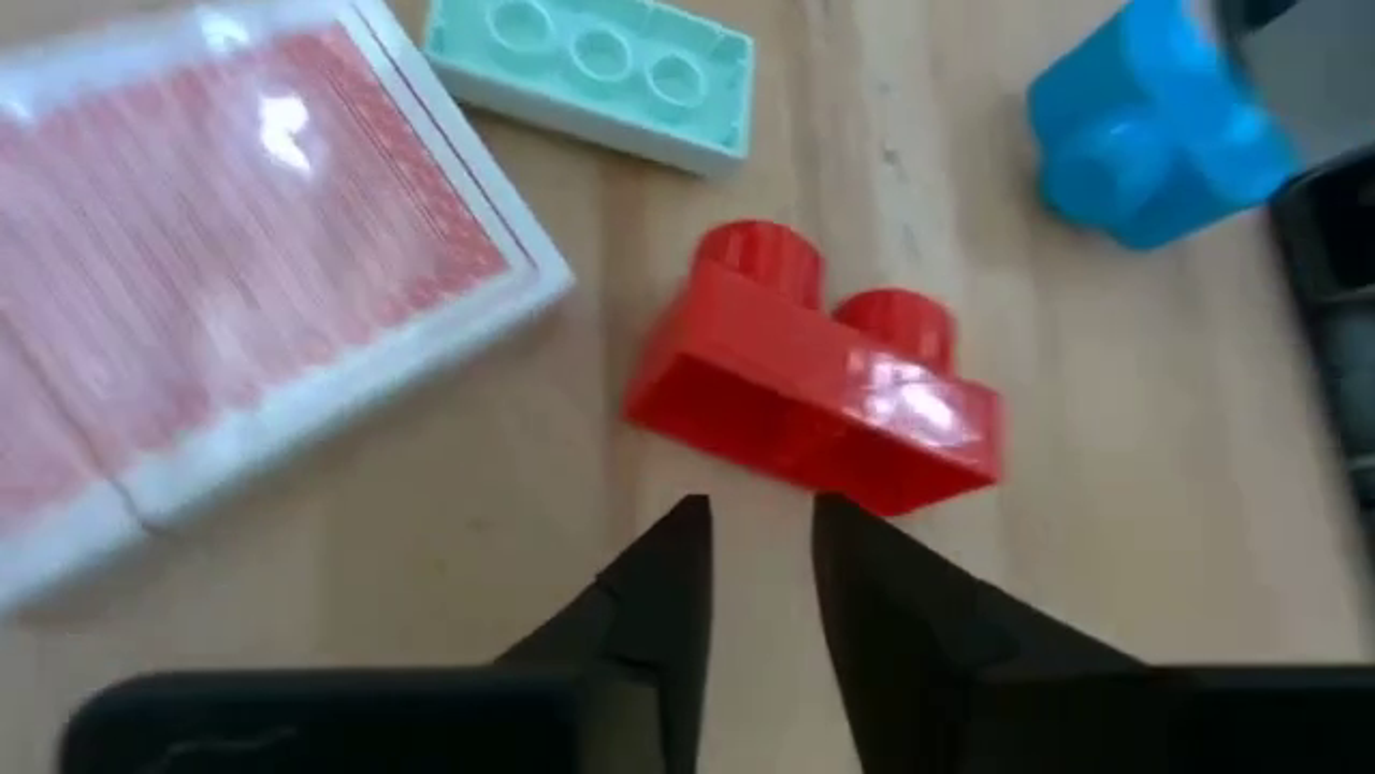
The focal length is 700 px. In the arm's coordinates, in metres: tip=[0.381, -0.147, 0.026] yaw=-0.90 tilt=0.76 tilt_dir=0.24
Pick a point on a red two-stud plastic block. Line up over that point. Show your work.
Red two-stud plastic block: at (823, 403)
Where the gripper would land: (697, 535)
Gap right in the image ≈ 0.009 m
Gap up in the image ≈ 0.017 m
Image right, in the arm's axes = (cos(yaw), sin(yaw)) = (cos(-0.90), sin(-0.90)) = (0.622, -0.783)
Image up, in the arm's axes = (-sin(yaw), cos(yaw)) = (0.783, 0.622)
Move = gap right · image right + gap up · image up = 0.009 · (0.622, -0.783) + 0.017 · (0.783, 0.622) = (0.019, 0.004) m
Goal = tip + move = (0.381, -0.147) + (0.019, 0.004) = (0.400, -0.143) m
Length of the move = √(0.019² + 0.004²) = 0.019 m
Already lined up (within 0.02 m)? 0.019 < 0.02, so yes
